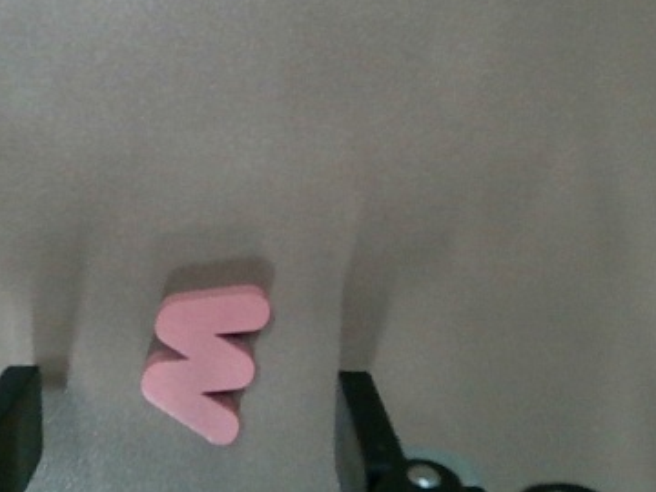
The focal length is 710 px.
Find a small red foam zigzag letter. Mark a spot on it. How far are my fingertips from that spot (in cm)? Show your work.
Where the fingertips would meet: pixel (187, 420), depth ≈ 16.4 cm
Small red foam zigzag letter: pixel (179, 383), depth ≈ 15.6 cm
Ahead = object depth - fingertip depth = 15.6 - 16.4 = -0.8 cm
Right of the fingertips ≈ -0.1 cm
Down from the fingertips ≈ -1.1 cm
Straight-line distance = sqrt(ahead^2 + right^2 + down^2) = sqrt((-0.8)^2 + (-0.1)^2 + (-1.1)^2) = 1.4 cm
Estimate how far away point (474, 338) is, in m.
0.164
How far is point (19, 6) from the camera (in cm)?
15.3
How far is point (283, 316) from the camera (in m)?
0.162
